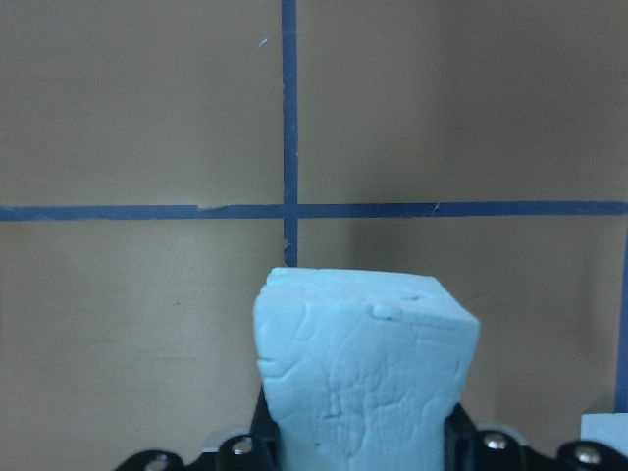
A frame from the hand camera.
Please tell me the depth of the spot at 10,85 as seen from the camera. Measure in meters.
The camera is 0.298 m from the spot at 10,85.
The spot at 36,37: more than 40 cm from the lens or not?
No
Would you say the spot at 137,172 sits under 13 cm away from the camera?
No
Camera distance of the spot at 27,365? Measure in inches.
12.5 in or so.
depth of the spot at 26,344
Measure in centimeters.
Estimated at 31.5 cm.
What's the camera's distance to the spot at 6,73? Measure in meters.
About 0.297 m.
